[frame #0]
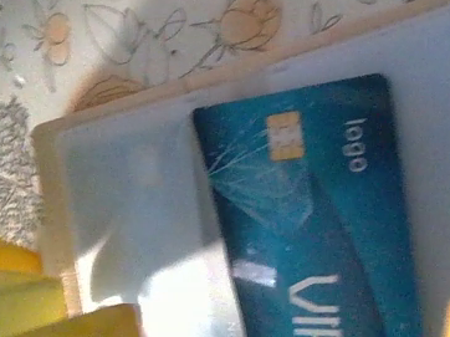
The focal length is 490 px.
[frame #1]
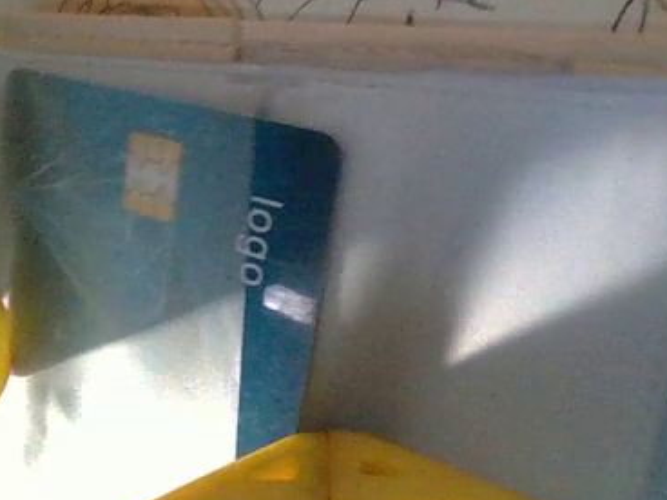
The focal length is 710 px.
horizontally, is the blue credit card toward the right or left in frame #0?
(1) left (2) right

2

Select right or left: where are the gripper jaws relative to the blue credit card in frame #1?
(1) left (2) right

2

